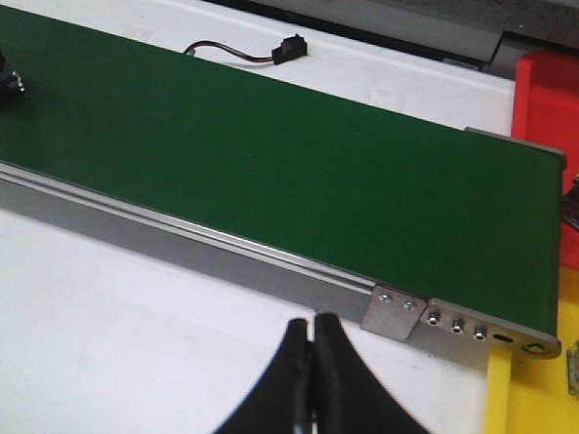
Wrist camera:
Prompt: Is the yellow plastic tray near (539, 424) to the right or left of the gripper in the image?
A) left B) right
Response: B

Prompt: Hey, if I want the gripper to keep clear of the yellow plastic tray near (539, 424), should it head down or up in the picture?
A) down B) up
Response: B

